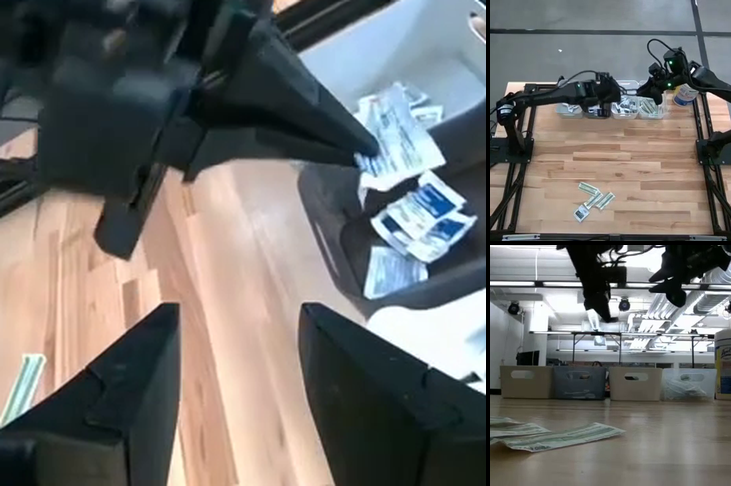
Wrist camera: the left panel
Operator: If you stretched a string from pixel column 458, row 420 straight to pixel column 87, row 430, how long would it be?
A. 4.3 cm
B. 6.2 cm
Robot: A
Operator: Does pixel column 198, row 445 or pixel column 87, row 430 sit farther from the camera?
A. pixel column 87, row 430
B. pixel column 198, row 445
Robot: B
Operator: Of pixel column 44, row 26 and pixel column 66, row 134, which one is farther from the camera?
A. pixel column 66, row 134
B. pixel column 44, row 26
Robot: B
Operator: What's the additional depth of pixel column 406, row 33 compared with pixel column 195, row 476?
A. 70.3 cm
B. 19.3 cm
C. 36.8 cm
D. 10.1 cm
Robot: D
